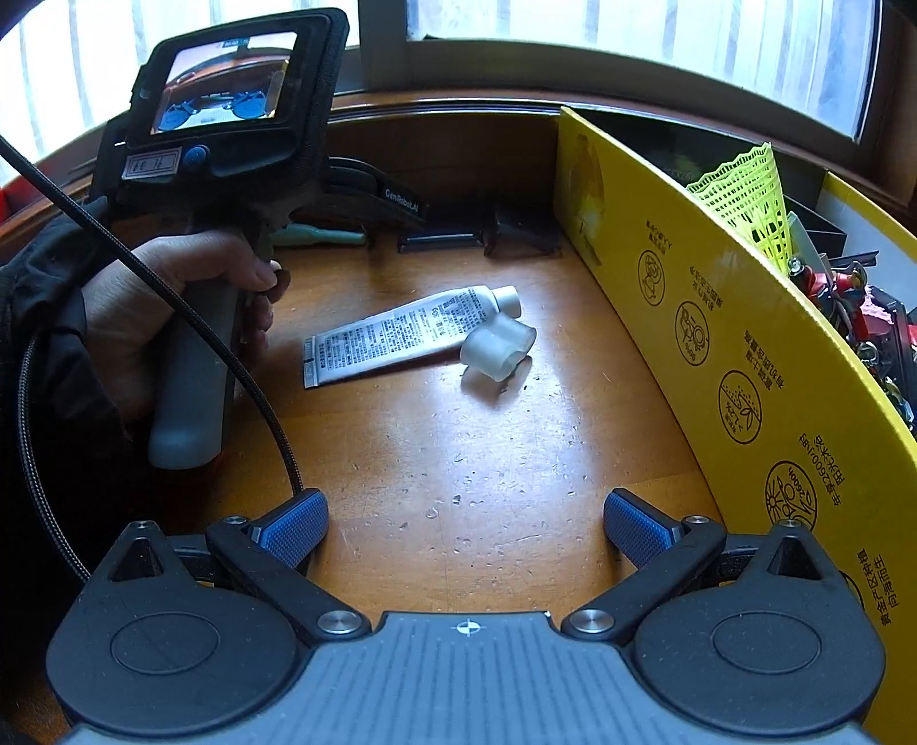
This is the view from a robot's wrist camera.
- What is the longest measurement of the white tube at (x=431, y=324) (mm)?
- 121 mm.
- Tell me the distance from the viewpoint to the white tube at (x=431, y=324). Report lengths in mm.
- 225 mm.
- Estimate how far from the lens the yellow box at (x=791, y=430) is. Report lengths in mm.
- 115 mm.
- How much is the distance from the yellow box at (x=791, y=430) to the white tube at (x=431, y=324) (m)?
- 0.177 m.
